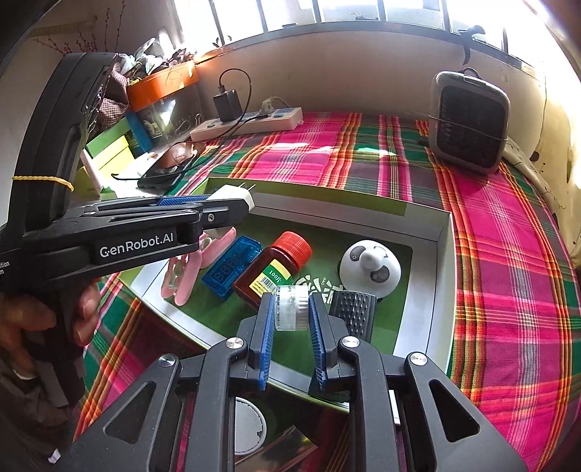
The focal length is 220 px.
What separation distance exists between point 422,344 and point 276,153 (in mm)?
299

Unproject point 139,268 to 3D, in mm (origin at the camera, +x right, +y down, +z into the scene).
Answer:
(-140, 24, 175)

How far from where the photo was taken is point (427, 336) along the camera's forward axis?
0.389ft

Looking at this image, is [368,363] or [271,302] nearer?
[368,363]

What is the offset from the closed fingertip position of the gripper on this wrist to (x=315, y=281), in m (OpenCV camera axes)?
(0.019, -0.008, 0.034)

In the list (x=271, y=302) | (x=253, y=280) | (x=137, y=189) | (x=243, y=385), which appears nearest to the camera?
(x=243, y=385)

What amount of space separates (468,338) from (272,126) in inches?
16.69

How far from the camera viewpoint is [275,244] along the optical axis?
0.16 m

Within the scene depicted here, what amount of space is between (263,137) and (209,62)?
1.256 feet

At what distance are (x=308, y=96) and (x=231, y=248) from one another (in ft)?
1.48

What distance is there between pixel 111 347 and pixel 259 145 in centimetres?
35.6

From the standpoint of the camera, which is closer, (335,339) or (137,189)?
(335,339)

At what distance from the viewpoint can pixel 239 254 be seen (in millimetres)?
176

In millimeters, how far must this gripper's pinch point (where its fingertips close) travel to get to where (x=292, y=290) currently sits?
13

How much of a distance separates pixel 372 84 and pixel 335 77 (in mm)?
83

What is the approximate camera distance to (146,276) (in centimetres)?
18.3

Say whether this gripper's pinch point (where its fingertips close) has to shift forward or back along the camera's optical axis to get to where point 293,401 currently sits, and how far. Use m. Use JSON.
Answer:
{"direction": "back", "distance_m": 0.018}

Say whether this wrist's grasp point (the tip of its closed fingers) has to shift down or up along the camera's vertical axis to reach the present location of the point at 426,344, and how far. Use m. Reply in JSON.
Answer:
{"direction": "down", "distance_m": 0.030}

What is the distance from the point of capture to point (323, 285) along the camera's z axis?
0.524 feet

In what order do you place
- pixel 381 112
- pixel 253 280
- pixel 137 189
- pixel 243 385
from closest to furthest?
1. pixel 243 385
2. pixel 253 280
3. pixel 137 189
4. pixel 381 112

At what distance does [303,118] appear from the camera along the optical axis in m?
0.41

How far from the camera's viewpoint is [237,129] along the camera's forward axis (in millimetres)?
403

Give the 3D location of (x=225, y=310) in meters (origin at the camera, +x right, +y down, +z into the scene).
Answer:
(-0.049, 0.051, 0.160)

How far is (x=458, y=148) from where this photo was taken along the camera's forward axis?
213 mm

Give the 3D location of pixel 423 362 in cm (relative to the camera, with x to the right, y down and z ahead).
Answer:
(4.8, 4.2, 6.0)

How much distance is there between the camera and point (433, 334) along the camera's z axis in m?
0.11

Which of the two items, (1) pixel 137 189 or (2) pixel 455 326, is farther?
(1) pixel 137 189
